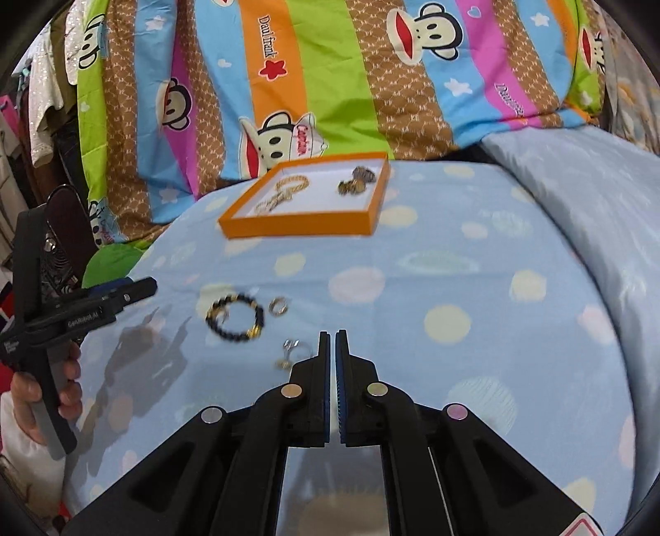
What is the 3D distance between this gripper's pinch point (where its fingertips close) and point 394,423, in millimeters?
71

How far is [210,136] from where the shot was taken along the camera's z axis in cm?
57.8

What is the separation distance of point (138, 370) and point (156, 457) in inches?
9.35

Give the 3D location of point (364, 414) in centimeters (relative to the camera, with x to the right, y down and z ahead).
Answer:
(1.0, 4.1, 6.8)

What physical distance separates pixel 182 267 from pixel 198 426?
324 millimetres

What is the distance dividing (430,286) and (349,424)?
161mm

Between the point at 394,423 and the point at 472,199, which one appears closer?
the point at 394,423

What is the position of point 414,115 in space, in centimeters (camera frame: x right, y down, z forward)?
(17.4, -34.3, 44.2)

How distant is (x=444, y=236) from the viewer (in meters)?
0.241

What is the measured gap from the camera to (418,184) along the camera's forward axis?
1.097 ft

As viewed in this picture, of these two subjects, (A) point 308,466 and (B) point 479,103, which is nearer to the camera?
(A) point 308,466

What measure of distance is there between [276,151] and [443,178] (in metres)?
0.364

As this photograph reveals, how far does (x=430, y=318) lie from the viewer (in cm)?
18.1

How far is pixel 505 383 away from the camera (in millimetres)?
128

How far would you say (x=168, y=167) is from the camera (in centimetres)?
57.2

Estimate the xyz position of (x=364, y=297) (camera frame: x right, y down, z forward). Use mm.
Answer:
(27, 17, 210)

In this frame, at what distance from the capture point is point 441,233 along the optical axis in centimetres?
24.7

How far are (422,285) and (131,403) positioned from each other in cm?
30.5

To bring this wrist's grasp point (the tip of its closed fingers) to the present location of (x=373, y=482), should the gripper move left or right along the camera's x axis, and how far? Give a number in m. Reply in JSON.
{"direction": "right", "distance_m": 0.022}

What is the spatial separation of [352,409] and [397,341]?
0.112 metres

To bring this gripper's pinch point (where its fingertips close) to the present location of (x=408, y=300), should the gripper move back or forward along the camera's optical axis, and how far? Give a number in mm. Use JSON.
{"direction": "forward", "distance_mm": 68}

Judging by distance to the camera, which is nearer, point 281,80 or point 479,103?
point 479,103

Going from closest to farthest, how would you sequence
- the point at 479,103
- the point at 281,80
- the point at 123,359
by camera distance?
the point at 123,359
the point at 479,103
the point at 281,80

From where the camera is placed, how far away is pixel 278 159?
51.4 centimetres

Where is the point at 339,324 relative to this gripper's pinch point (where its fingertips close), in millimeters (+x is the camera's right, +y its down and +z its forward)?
(5, 0, 67)

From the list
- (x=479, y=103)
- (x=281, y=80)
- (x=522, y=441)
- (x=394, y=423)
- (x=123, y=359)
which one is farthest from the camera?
(x=281, y=80)

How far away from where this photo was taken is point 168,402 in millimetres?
172
